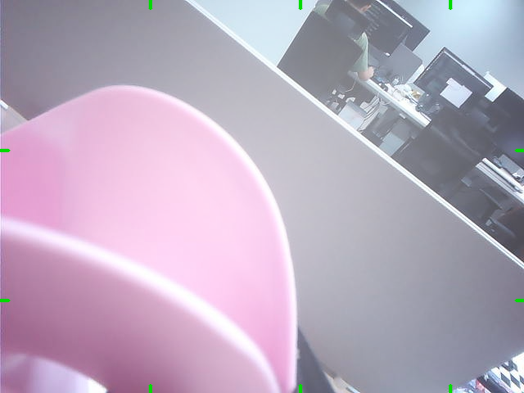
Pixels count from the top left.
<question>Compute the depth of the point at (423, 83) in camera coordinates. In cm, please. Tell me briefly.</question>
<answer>The point at (423, 83) sits about 335.4 cm away.</answer>
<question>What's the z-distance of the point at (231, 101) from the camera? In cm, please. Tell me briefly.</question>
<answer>That's 49.1 cm.</answer>
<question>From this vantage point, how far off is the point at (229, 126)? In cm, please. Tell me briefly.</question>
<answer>It's 50.6 cm away.</answer>
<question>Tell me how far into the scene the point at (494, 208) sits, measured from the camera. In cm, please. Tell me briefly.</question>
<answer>313.0 cm from the camera.</answer>
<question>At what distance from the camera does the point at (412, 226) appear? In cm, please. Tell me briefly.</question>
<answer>Its depth is about 47.2 cm.</answer>
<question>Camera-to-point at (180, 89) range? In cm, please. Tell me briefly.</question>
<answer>Looks like 50.9 cm.</answer>
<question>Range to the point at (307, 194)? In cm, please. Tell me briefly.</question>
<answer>I'd estimate 50.6 cm.</answer>
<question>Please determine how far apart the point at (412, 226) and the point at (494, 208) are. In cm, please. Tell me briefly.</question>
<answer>I'd say 316.4 cm.</answer>
